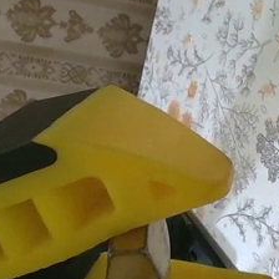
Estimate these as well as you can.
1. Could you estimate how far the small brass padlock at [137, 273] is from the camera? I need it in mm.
I'd estimate 94mm.
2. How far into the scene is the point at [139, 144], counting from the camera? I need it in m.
That's 0.097m.
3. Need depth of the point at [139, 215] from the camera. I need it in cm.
Depth: 9.7cm.
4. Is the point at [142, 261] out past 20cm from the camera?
No.
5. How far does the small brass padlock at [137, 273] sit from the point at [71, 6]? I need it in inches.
approx 26.5in
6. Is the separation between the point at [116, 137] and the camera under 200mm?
Yes.
